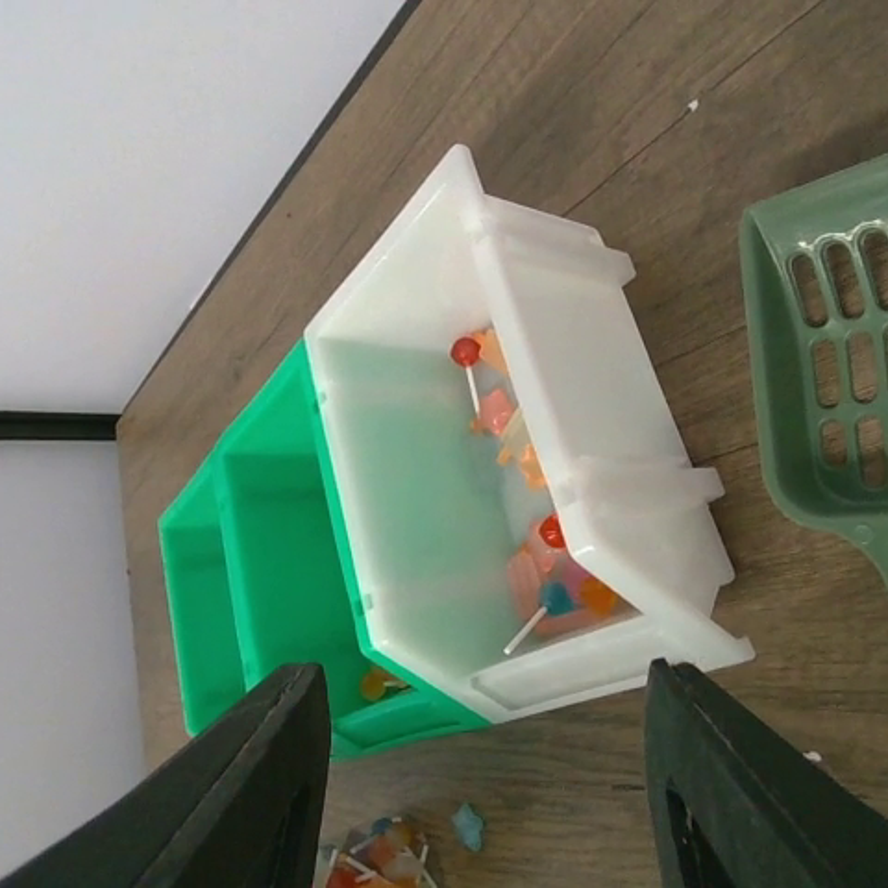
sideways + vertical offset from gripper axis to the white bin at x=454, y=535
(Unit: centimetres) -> 1.2 cm left, 9.4 cm down
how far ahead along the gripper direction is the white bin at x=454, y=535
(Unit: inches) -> 7.5 in
